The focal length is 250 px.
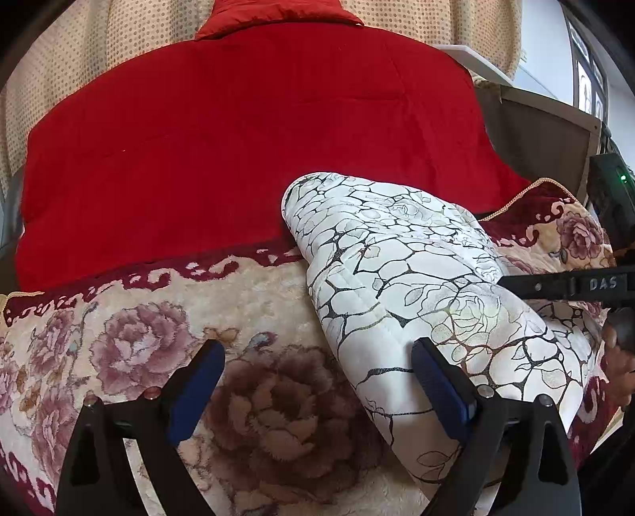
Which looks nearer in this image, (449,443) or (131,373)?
(449,443)

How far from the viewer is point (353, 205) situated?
234 millimetres

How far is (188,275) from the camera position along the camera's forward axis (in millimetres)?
299

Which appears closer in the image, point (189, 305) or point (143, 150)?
point (189, 305)

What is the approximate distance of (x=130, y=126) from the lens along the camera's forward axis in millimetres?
345

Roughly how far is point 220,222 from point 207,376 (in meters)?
0.337

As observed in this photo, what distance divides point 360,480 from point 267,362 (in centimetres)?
12.2

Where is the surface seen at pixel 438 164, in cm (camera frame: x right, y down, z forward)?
(26.1, -20.7, 45.7)

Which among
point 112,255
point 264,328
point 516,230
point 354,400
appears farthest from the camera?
point 516,230

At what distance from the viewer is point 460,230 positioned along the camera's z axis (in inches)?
8.78

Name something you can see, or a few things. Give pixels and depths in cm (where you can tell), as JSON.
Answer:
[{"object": "dotted beige curtain", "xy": [78, 51]}, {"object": "red quilt", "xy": [236, 138], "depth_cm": 39.2}, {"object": "folded white garment", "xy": [417, 286], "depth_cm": 13.3}, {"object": "floral blanket", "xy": [137, 346], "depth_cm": 20.1}]

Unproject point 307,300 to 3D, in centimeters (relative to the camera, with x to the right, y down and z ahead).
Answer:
(-1.0, 4.3, 24.5)

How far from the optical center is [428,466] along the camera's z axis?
7.2 cm

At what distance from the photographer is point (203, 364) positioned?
86 mm

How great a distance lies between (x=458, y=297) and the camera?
0.117 m

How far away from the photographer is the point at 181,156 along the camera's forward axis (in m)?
0.373

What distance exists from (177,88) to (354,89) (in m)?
0.373

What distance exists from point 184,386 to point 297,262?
0.234 metres
